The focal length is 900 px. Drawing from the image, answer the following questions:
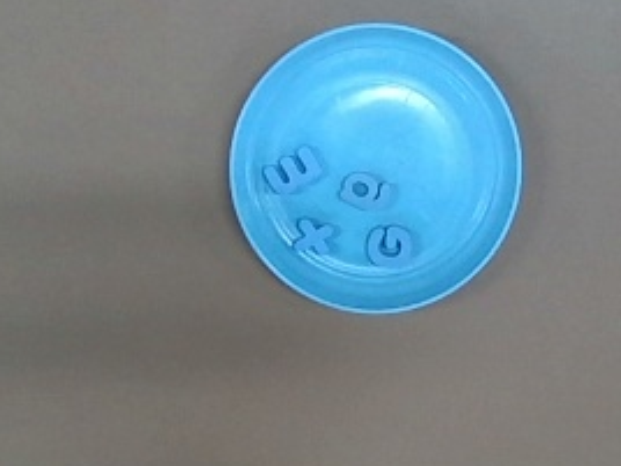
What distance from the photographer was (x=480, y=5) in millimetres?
603

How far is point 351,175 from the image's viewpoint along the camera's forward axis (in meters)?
0.629

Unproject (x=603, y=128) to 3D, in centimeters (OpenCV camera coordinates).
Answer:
(20.4, -7.2, 61.3)

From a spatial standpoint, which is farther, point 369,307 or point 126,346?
point 126,346

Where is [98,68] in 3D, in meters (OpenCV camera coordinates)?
(-0.146, -0.114, 0.630)

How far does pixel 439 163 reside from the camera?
24.52 inches

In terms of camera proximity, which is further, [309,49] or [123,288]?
[123,288]

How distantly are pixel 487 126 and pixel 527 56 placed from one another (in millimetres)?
55

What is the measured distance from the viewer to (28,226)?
657 millimetres

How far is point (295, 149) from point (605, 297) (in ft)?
0.812

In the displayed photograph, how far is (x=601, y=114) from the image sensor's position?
0.611 metres

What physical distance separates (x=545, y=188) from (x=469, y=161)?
59 mm

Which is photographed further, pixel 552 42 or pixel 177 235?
pixel 177 235

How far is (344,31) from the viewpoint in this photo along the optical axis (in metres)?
0.589

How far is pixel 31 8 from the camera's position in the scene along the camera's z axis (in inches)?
24.60

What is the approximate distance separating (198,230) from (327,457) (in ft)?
0.649

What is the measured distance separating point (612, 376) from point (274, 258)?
0.866 ft

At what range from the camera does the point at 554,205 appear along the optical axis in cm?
62.6

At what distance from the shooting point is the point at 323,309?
2.148 feet

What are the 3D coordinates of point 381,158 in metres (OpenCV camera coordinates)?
(0.050, -0.052, 0.625)

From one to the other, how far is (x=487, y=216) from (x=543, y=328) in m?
0.096
